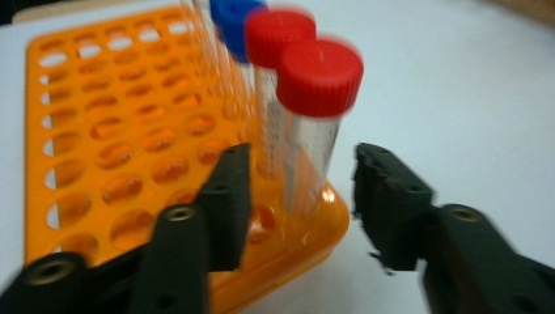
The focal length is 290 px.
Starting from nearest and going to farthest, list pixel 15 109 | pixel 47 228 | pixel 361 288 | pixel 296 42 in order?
pixel 296 42
pixel 47 228
pixel 361 288
pixel 15 109

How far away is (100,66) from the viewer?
0.644ft

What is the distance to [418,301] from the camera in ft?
0.472

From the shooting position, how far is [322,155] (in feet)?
0.313

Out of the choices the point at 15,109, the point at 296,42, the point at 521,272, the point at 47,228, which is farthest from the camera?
the point at 15,109

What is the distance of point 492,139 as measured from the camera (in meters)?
0.215

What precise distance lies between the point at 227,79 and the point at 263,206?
0.318ft

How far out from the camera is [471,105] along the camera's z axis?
23.9cm

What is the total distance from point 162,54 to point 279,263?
168 mm

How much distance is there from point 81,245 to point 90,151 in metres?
0.050

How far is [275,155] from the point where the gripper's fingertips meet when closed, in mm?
16

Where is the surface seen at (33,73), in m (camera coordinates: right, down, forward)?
(-0.161, -0.055, 0.186)

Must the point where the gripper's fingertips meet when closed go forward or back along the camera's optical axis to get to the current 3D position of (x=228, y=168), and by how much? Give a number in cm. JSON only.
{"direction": "back", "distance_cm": 2.8}

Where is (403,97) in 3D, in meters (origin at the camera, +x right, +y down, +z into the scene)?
(0.109, -0.052, 0.245)

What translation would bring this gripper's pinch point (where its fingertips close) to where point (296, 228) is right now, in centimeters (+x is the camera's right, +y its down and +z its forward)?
(-0.2, 2.3, 0.8)

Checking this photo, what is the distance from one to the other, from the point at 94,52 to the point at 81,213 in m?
0.136

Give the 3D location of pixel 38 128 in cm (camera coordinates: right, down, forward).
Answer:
(-13.1, -1.6, 15.5)

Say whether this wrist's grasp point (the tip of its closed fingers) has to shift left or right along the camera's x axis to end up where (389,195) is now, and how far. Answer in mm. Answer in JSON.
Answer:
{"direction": "right", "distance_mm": 21}

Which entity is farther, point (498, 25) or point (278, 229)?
point (498, 25)

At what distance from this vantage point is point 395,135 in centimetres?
21.7

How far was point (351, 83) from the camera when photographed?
0.219 ft

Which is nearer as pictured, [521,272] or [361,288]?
[521,272]

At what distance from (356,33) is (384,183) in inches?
11.08

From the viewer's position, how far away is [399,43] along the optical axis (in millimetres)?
301

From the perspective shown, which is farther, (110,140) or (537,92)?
(537,92)

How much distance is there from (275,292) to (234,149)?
0.088 metres

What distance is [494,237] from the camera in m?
0.060
